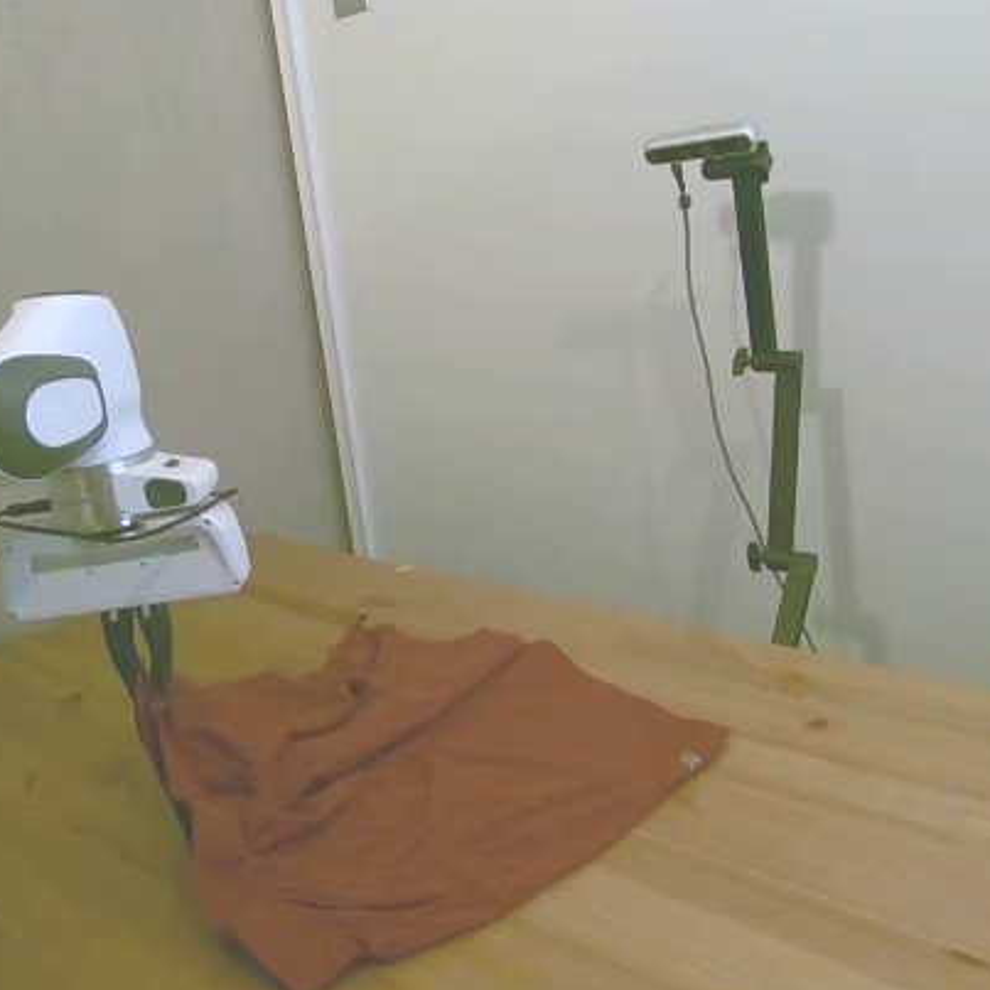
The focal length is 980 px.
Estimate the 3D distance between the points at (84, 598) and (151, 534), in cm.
7.9
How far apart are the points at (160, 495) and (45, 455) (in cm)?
10.8
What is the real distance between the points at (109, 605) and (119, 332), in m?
0.220
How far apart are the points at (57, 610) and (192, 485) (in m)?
0.162
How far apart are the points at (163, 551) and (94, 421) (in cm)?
13.3
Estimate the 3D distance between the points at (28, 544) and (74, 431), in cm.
14.8
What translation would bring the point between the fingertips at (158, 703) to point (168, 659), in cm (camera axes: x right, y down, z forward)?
1.0, -3.9, -0.7
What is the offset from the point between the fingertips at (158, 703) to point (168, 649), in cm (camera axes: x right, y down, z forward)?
1.0, -4.7, -0.8
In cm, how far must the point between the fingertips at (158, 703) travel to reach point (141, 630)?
7.2
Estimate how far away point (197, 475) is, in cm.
76.0
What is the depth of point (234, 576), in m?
0.771
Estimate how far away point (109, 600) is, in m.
0.782
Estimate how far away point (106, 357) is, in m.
0.730
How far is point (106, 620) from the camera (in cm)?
79.3
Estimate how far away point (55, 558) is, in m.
0.780
